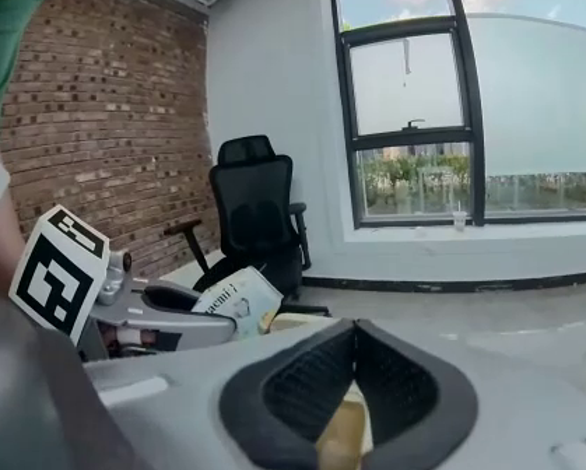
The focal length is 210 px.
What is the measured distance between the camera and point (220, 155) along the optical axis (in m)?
1.211

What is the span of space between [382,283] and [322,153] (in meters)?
0.943

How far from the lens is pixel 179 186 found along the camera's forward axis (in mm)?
1552

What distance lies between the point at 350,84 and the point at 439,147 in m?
0.782

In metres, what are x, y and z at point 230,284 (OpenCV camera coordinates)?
(-0.064, 0.049, 0.217)

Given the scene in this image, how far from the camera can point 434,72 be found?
938 millimetres

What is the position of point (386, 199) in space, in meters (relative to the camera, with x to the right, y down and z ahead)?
(0.681, -0.263, 1.429)

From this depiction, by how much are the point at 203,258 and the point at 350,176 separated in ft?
3.508

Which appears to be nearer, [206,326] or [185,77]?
[206,326]

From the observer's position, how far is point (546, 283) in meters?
0.707

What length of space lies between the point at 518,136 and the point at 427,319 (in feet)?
4.455

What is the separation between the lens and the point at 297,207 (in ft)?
2.942

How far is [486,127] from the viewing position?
0.878 meters

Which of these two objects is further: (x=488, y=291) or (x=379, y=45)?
(x=379, y=45)

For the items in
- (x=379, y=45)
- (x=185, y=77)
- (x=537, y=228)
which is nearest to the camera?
(x=537, y=228)

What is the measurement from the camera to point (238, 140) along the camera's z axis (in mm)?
1208

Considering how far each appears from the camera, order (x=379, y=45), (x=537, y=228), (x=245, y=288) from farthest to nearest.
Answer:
(x=379, y=45) > (x=537, y=228) > (x=245, y=288)

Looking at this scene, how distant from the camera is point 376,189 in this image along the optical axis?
1.443 meters

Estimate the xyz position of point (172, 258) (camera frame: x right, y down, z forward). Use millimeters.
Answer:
(-876, 170, 1532)

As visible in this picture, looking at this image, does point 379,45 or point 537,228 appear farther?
point 379,45

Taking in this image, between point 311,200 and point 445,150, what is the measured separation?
3.245 feet

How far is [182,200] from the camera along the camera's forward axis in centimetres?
158.3

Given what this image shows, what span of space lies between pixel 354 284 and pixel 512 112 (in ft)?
5.383
